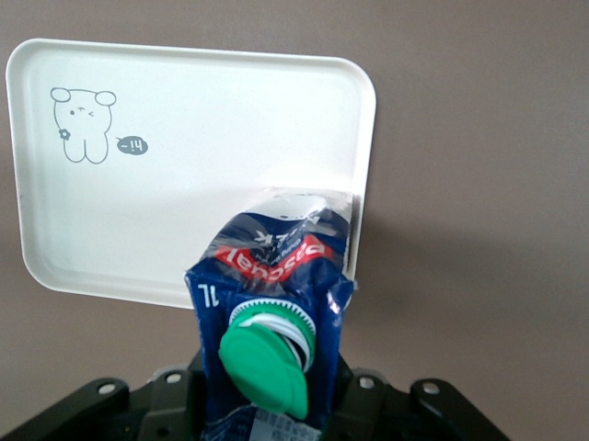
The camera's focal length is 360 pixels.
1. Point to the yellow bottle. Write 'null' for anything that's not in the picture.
null
2. Okay, the point at [363, 346] versus the point at [454, 38]: which one's closer to the camera?
point at [454, 38]
3. I'd like to know the distance between the point at [451, 183] and the point at [249, 383]. Use mm. Leave out the unit.
243
4. Do you have the tray in sight?
Yes
